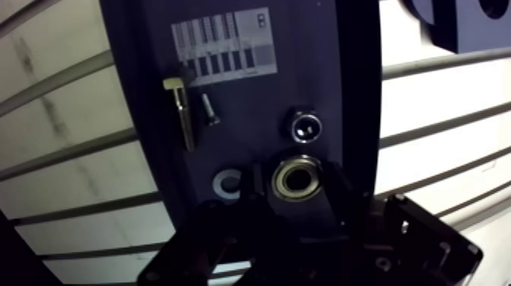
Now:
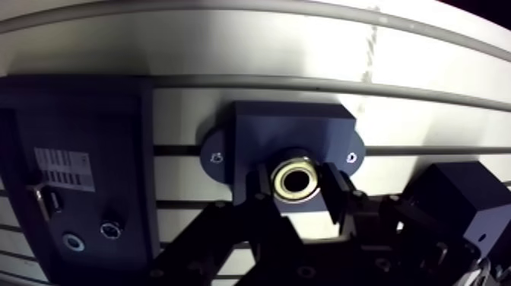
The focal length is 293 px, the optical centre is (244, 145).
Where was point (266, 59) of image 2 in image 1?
out of view
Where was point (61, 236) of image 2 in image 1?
[211, 179]
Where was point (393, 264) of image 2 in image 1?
on the gripper
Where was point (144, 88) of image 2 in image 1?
out of view
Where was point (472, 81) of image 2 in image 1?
out of view
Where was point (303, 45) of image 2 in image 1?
out of view
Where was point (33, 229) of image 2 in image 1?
[168, 172]
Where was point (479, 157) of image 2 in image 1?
out of view
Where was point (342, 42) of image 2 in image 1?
out of view
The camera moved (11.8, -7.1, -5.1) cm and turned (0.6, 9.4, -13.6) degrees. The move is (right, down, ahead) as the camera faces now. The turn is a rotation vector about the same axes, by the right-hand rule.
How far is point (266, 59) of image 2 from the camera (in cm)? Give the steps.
In image 1: out of view, so can't triangulate
Depth by eye ≈ 17.4 cm
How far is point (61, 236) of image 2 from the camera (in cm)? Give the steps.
In image 1: (211, 179)
Lens distortion: too large to triangulate
Depth by eye ≈ 23.0 cm
